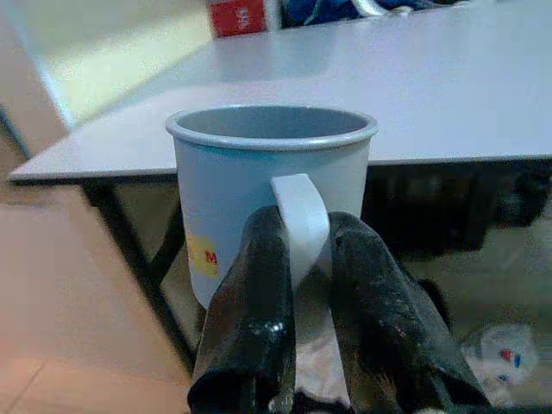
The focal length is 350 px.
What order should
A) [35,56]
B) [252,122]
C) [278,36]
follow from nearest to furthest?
[252,122]
[35,56]
[278,36]

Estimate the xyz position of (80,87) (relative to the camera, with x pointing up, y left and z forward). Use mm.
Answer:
(158, 268, 477)

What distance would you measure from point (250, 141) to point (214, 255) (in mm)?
48

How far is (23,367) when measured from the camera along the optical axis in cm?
88.3

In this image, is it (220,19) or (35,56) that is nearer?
(35,56)

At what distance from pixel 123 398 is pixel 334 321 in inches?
35.45

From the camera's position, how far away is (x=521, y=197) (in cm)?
96.3

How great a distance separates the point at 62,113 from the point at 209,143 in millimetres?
445

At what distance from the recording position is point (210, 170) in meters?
0.109

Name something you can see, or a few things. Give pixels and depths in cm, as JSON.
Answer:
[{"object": "mug", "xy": [259, 198], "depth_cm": 10.4}]

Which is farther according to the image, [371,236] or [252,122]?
[252,122]

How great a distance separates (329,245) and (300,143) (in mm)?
31

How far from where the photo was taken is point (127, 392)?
799 mm

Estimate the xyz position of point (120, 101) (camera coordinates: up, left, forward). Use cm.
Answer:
(16.4, 25.2, 56.2)

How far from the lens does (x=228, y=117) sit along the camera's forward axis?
0.501 ft

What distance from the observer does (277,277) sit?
0.063 m

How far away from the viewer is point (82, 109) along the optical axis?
481 millimetres

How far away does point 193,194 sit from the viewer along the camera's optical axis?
12.1 cm
